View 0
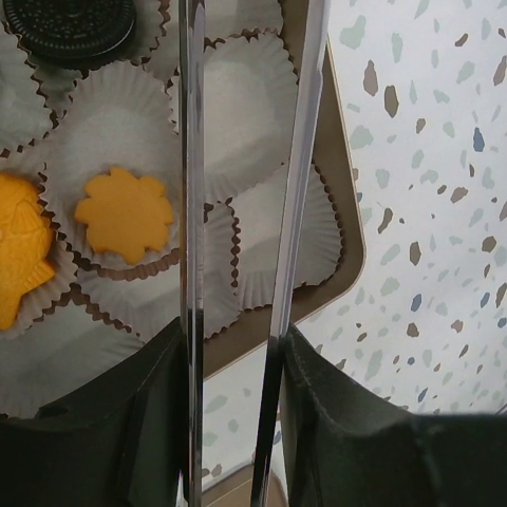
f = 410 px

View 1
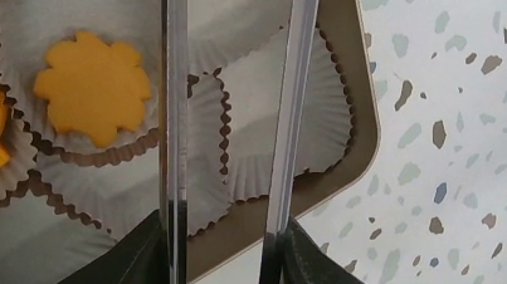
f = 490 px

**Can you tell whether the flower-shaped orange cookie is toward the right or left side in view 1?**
Left

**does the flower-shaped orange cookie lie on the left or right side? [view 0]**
Left

